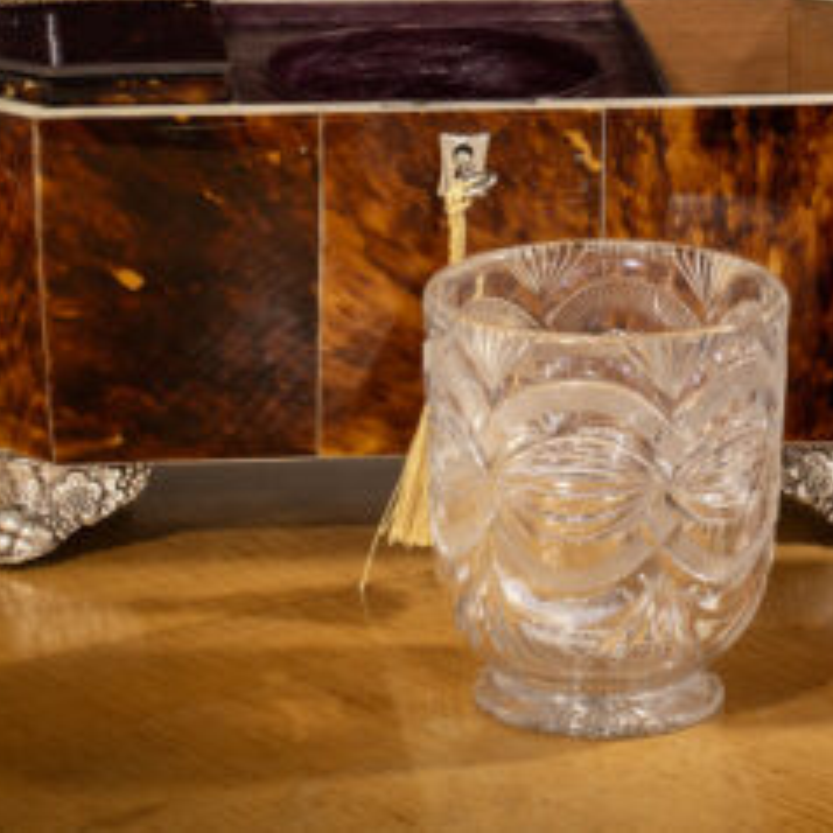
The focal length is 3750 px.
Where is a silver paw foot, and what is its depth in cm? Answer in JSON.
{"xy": [50, 505], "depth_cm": 111.0}
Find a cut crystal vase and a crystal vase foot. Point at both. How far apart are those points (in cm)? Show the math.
Cut crystal vase: at (603, 474), depth ≈ 99.6 cm
Crystal vase foot: at (600, 705), depth ≈ 101.9 cm
Offset across the image ≈ 6.5 cm
Depth offset = 101.9 - 99.6 = 2.3 cm
Distance = √(offset across the image² + depth offset²) = √(6.5² + 2.3²) = 6.9 cm
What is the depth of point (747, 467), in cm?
101.0
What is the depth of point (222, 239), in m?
1.077
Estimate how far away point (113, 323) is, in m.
1.079
